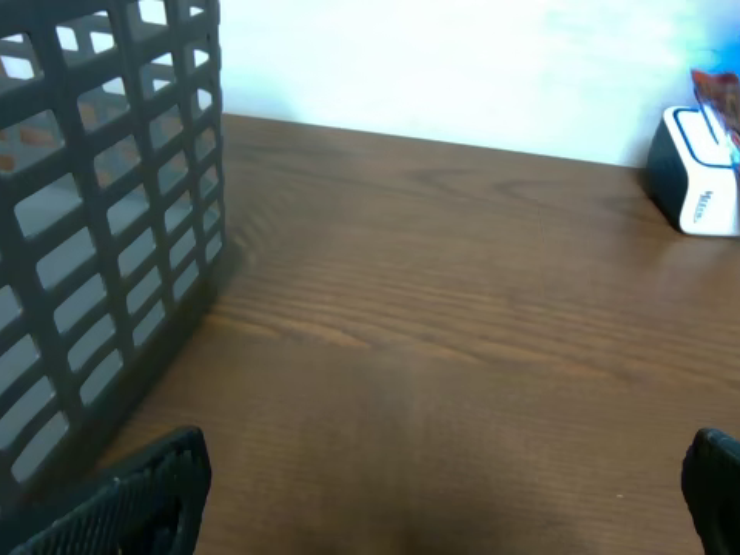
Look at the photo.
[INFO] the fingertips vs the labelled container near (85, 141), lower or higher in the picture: Lower.
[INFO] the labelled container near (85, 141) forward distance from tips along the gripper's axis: 11.1 cm.
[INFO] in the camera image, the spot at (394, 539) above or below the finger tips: Below.
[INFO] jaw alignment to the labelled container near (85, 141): Left by 12.8 cm and up by 3.8 cm.
